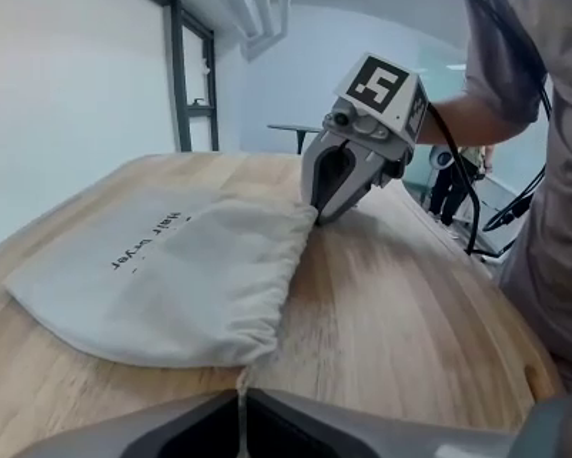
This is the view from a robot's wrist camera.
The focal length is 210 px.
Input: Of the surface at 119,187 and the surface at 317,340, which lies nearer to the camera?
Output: surface at 317,340
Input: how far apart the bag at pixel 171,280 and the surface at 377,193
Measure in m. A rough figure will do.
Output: 0.40
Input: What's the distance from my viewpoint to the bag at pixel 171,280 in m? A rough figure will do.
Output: 0.14
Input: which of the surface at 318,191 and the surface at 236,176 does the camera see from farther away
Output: surface at 236,176
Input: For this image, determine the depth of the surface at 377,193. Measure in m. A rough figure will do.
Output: 0.43
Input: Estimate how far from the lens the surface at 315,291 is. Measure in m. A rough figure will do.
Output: 0.17
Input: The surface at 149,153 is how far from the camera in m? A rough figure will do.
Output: 1.18
